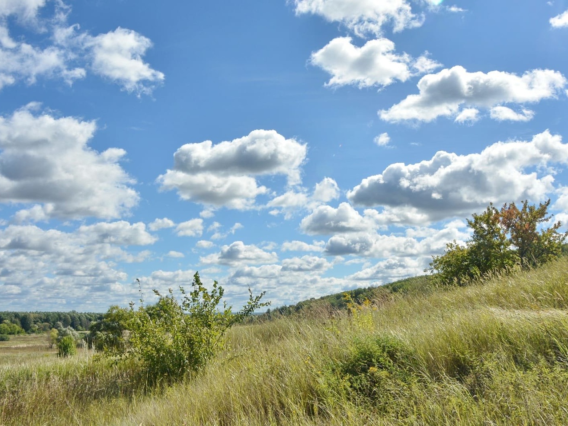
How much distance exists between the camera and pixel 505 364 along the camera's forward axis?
5756 mm

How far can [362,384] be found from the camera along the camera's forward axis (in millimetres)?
6454

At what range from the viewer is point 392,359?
707 centimetres

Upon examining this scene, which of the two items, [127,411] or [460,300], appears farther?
[460,300]

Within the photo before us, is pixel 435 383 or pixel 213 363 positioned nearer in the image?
pixel 435 383

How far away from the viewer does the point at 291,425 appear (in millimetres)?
5444

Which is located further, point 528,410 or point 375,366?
point 375,366

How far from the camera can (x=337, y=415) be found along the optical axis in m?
5.44

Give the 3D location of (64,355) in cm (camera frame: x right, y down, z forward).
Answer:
(-1116, 725, 2167)

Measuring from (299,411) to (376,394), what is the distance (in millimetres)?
1190

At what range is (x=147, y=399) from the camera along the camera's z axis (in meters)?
10.1

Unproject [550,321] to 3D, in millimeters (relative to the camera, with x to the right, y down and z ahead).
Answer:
(4183, 1706, 6574)

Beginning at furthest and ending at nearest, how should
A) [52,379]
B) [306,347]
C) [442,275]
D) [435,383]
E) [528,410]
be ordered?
[442,275], [52,379], [306,347], [435,383], [528,410]

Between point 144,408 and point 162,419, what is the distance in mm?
1487

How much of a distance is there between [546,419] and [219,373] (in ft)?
23.1

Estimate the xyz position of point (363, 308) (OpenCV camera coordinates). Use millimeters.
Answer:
(2158, 2615, 11489)

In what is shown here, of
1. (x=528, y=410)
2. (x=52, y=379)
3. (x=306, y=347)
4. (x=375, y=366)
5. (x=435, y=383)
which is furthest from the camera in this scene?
(x=52, y=379)

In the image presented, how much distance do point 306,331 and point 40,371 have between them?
1031cm

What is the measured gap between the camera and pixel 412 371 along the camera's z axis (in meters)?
6.58

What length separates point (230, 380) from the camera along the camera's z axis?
828 cm

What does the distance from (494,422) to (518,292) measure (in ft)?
23.4

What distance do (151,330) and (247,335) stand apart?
3877 mm

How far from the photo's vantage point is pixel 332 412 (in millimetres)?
5659
